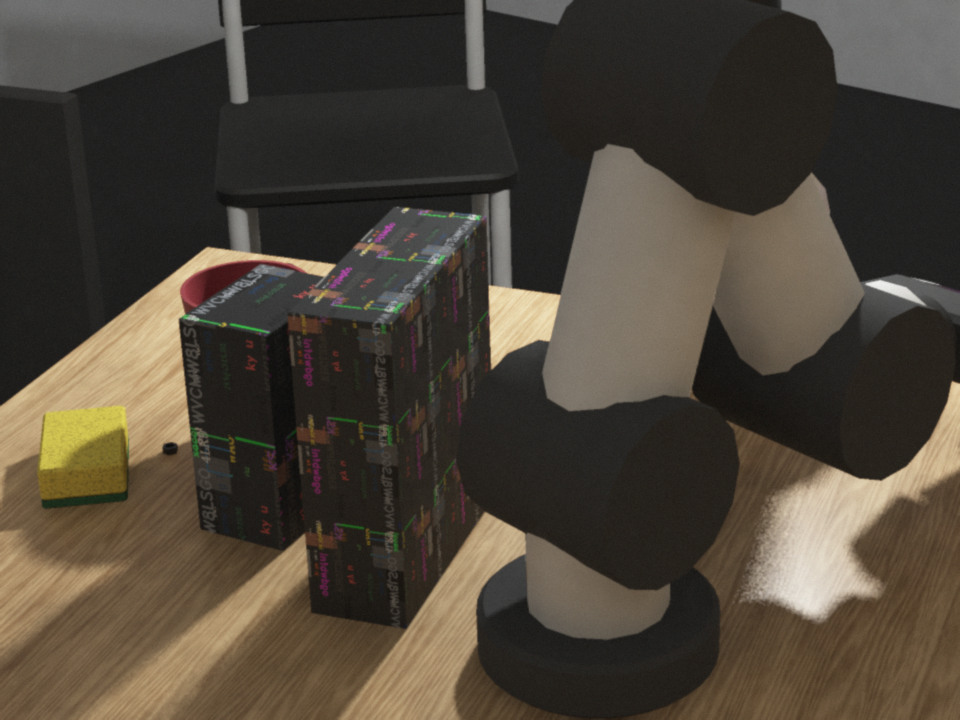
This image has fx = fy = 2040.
Give me the depth of the sponge at 83,457. (Unit: feet) 4.4 feet
Give the depth of the box at 246,407 relative to the camera. (Unit: feet) 4.1 feet
is the point at 198,335 closer than 2.7 feet to the camera
True or false? False
For this image, determine the depth of the point at 230,56. (Unit: feet) 10.6 feet
